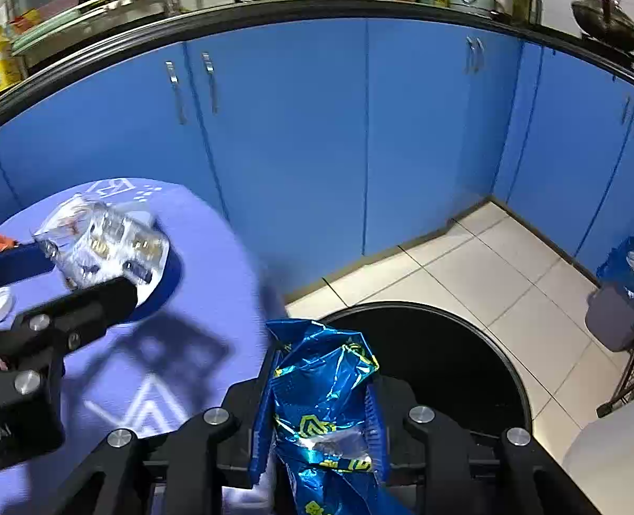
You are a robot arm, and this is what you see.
Question: Give the depth of point (x=426, y=223) relative to the camera. Measure in cm.
Answer: approximately 107.3 cm

Question: Distance, point (x=426, y=223) to point (x=441, y=176) in cm?
Answer: approximately 17.9 cm

Question: Estimate the camera's range to point (x=564, y=86). Measure in cm.
Answer: approximately 72.9 cm

Question: What's the 3D distance point (x=189, y=215) to point (x=374, y=170) in cm?
Answer: approximately 62.2 cm

Question: Point (x=558, y=373) closer than 40 cm to the lens?
Answer: nope

Question: Determine whether point (x=245, y=322) is positioned farther from the camera than point (x=441, y=176).
Answer: nope

